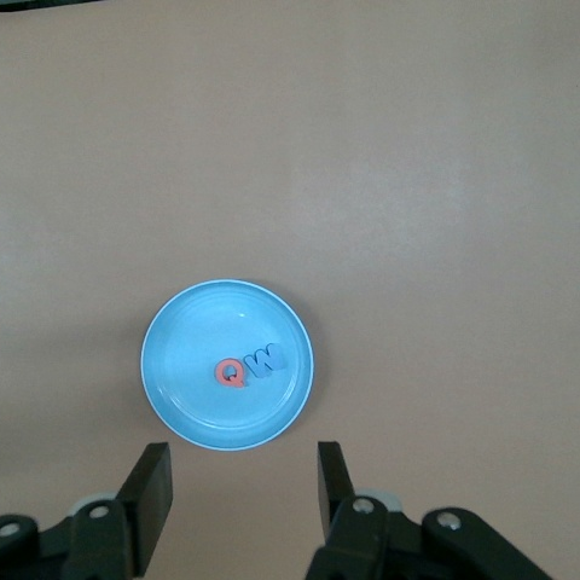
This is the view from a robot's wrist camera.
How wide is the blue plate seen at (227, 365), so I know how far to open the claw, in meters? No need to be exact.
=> 0.20 meters
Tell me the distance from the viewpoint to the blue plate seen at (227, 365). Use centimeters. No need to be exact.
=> 55 centimeters
